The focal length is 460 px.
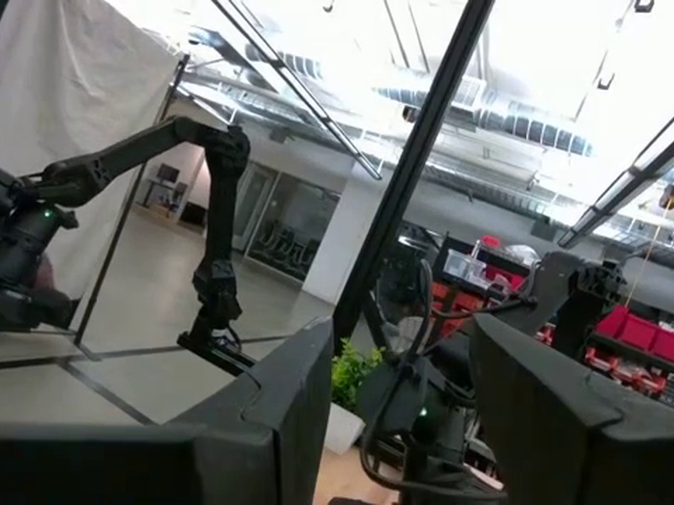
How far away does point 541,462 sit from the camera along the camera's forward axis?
71mm

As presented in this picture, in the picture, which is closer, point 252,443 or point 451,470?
point 252,443

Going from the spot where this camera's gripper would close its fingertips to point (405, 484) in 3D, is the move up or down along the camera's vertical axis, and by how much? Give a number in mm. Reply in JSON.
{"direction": "down", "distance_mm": 192}

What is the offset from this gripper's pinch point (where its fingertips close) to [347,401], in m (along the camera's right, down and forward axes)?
(0.002, 0.200, 0.557)

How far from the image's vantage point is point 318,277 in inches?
192.64

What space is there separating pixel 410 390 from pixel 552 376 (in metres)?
0.34

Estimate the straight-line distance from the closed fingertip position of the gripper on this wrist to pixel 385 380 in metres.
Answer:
0.32

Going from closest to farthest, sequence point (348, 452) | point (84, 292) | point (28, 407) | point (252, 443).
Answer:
point (252, 443)
point (348, 452)
point (28, 407)
point (84, 292)

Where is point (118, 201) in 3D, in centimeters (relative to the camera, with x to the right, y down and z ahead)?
(-115.6, -27.2, 245.1)

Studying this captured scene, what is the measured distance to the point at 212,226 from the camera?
804 mm

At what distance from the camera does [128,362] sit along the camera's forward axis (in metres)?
2.62

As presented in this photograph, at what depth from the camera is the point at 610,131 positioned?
11.142ft

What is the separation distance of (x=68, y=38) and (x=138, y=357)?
1729 mm

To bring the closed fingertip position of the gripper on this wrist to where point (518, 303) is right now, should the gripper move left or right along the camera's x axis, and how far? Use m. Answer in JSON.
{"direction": "right", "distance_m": 0.184}

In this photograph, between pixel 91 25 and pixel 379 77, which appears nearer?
pixel 91 25

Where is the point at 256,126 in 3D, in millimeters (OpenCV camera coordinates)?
(-890, -1398, 5101)

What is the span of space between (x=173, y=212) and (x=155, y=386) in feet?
8.92

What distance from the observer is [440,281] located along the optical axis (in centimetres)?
275.5

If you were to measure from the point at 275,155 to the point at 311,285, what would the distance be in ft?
4.87

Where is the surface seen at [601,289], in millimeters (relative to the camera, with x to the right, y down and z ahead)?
(333, 47, 557)

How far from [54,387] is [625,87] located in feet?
12.25

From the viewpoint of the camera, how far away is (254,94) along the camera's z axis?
495.8 centimetres

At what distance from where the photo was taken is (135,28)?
2.10 m

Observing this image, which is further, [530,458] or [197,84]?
[197,84]

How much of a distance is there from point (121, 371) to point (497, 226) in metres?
3.54

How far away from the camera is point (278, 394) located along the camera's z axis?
67 millimetres

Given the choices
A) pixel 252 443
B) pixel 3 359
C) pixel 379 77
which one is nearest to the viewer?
pixel 252 443
